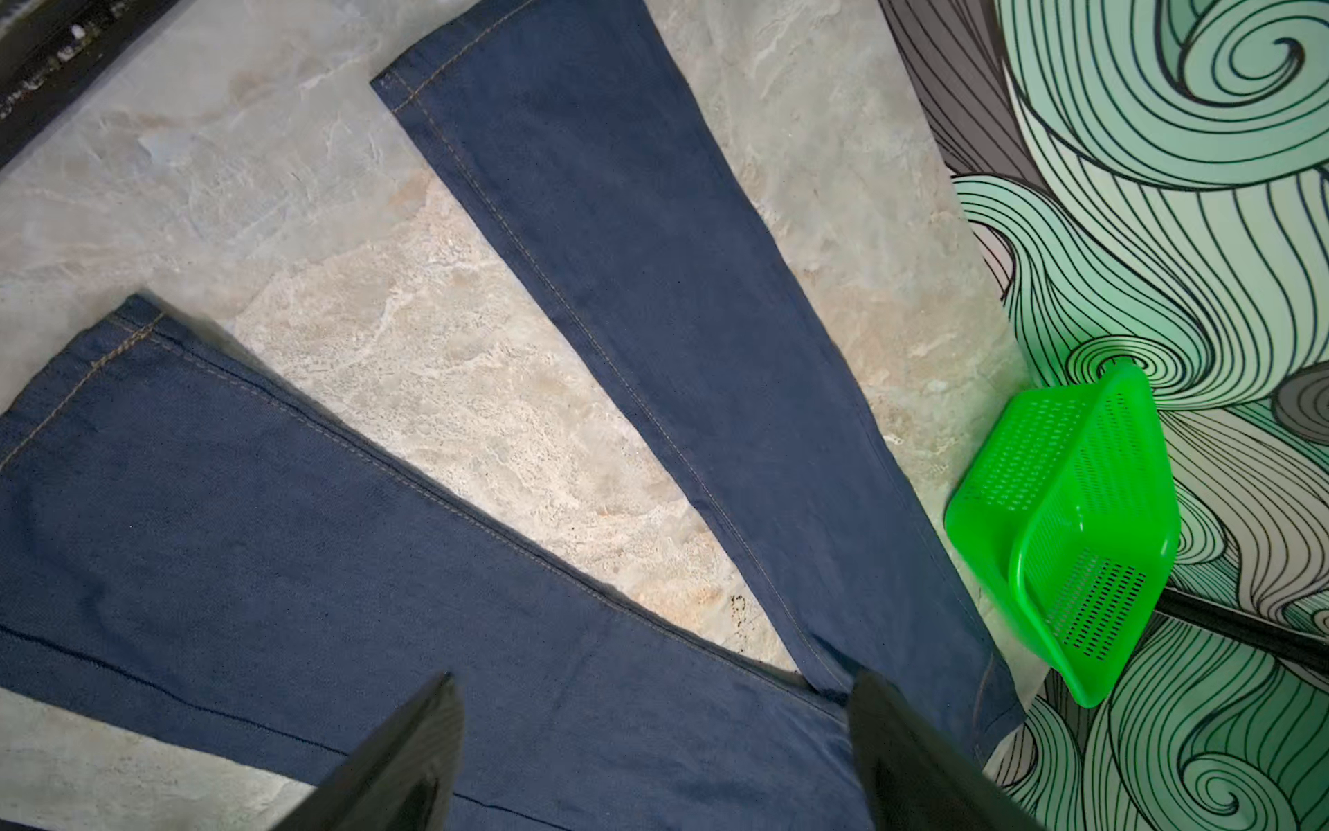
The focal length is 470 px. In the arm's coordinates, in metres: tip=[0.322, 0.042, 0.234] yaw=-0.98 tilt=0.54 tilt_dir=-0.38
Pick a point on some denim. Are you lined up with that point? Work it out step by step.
Denim: pixel (542, 102)
Going straight down, the gripper lands at: (487, 456)
Offset right in the picture ~ 0.041 m
Offset up in the picture ~ 0.196 m
Picture right, in the arm's axes = (cos(yaw), sin(yaw)) = (cos(-0.98), sin(-0.98)) = (0.557, -0.830)
Picture up, in the arm's axes = (-sin(yaw), cos(yaw)) = (0.830, 0.557)
Move = offset right * picture right + offset up * picture up = 0.041 * (0.557, -0.830) + 0.196 * (0.830, 0.557) = (0.186, 0.075) m
Goal = tip + move = (0.322, 0.042) + (0.186, 0.075) = (0.508, 0.117) m
Length of the move = sqrt(0.186**2 + 0.075**2) = 0.201 m
Lined up (within 0.02 m)? 0.201 >= 0.02, so no
